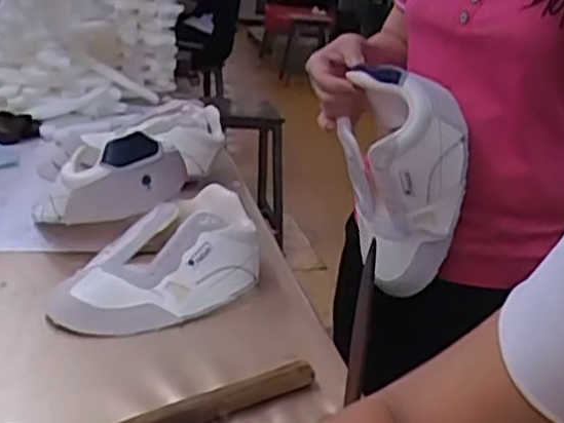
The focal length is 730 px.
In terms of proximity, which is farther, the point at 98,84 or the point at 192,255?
the point at 98,84

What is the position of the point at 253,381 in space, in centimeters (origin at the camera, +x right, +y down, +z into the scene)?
(-2.4, 14.0, 59.7)

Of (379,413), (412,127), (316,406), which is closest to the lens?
(379,413)

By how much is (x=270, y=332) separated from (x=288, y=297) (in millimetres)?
66

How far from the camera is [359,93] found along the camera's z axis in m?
0.77

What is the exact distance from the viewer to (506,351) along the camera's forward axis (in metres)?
0.32

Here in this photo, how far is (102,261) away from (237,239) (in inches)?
5.72

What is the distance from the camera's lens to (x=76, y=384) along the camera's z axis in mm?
603

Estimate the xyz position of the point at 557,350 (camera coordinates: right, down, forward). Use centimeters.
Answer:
(11.0, 5.5, 29.1)

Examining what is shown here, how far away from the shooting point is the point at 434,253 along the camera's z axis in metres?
0.77

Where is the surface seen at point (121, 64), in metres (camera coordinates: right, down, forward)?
(-0.356, -0.328, 1.614)

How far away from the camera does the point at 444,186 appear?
0.73 metres

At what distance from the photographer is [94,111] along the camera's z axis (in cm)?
133.7

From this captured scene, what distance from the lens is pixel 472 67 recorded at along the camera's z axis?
0.73 metres

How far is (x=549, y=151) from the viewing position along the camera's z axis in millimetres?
755

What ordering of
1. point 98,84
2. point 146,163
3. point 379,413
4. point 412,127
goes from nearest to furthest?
point 379,413, point 412,127, point 146,163, point 98,84

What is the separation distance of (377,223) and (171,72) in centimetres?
93.3

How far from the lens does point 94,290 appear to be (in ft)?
2.34

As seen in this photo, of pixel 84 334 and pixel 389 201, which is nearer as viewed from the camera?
pixel 84 334

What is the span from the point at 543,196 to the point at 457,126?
13.5 cm

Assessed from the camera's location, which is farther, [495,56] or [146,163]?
[146,163]

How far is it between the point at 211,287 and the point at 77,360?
0.16m

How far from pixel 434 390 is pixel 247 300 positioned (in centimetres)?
40.1
